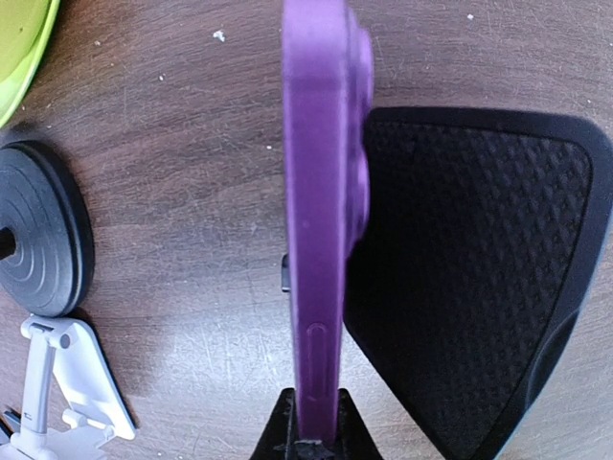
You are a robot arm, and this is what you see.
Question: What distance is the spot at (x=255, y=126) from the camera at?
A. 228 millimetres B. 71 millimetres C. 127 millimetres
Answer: C

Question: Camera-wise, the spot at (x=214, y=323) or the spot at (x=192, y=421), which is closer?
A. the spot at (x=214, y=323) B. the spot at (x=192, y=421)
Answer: A

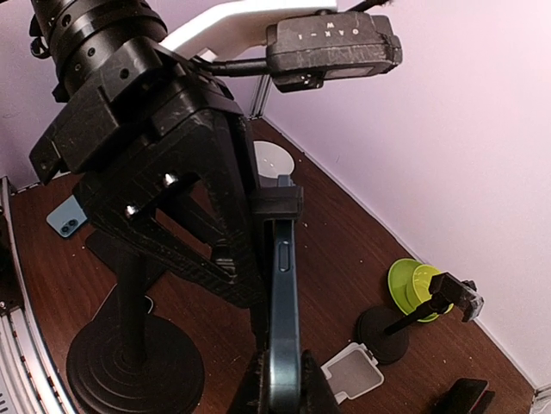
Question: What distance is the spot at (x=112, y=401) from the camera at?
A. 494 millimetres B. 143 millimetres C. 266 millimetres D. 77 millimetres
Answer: B

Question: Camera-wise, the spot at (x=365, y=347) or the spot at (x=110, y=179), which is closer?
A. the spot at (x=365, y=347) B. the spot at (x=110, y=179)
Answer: B

